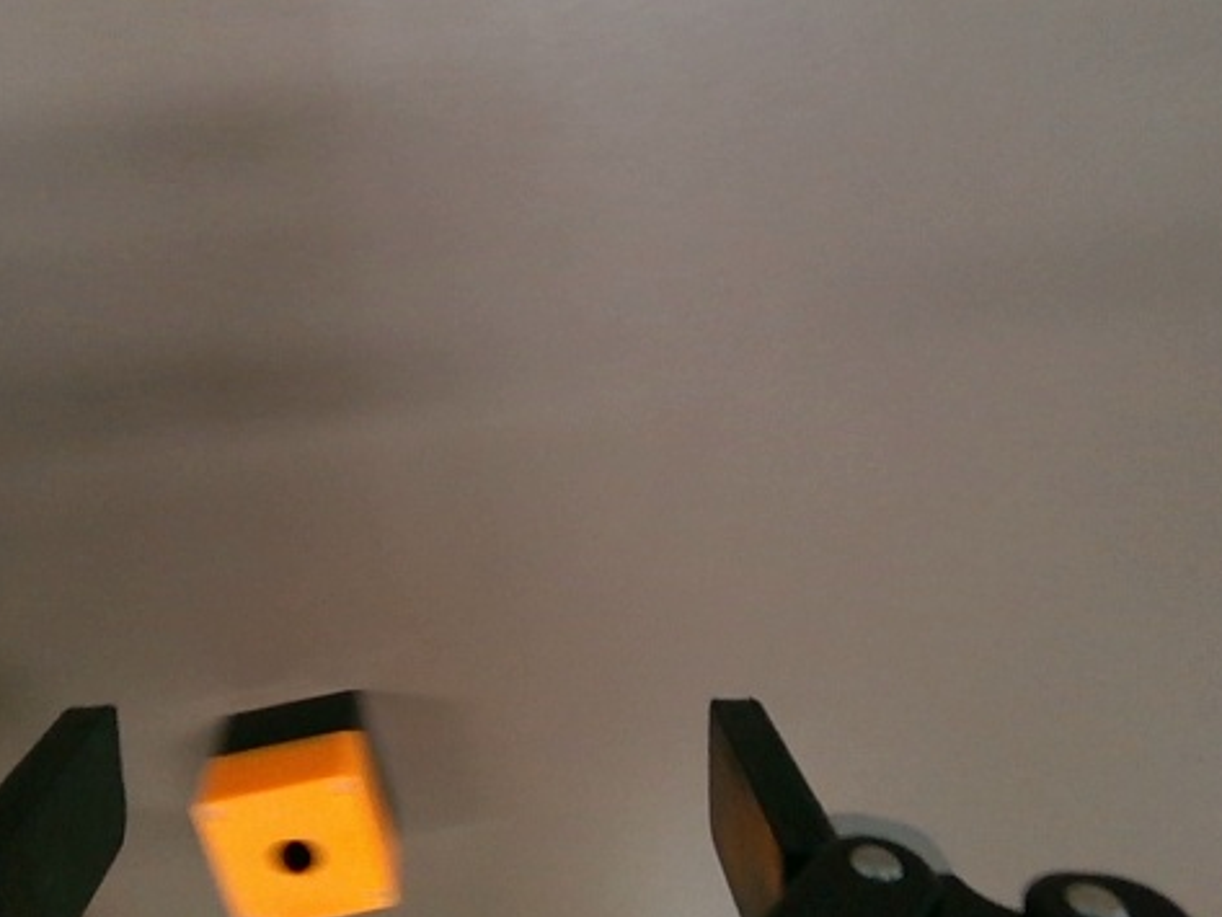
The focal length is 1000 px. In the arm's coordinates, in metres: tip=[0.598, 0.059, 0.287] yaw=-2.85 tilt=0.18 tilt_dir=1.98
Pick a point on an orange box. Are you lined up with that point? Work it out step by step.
Orange box: pixel (295, 825)
Spot straight below the gripper: (437, 298)
Offset right in the image ≈ -0.069 m
Offset up in the image ≈ -0.232 m
Image right, in the arm's axes = (cos(yaw), sin(yaw)) = (cos(-2.85), sin(-2.85)) = (-0.958, -0.287)
Image up, in the arm's axes = (-sin(yaw), cos(yaw)) = (0.287, -0.958)
Move = offset right · image right + offset up · image up = -0.069 · (-0.958, -0.287) + (-0.232) · (0.287, -0.958) = (0.000, 0.242) m
New position = tip + move = (0.598, 0.059) + (0.000, 0.242) = (0.598, 0.301) m
Distance to move = √(0.000² + 0.242²) = 0.242 m
Lined up (within 0.02 m)? 0.242 ≥ 0.02, so no
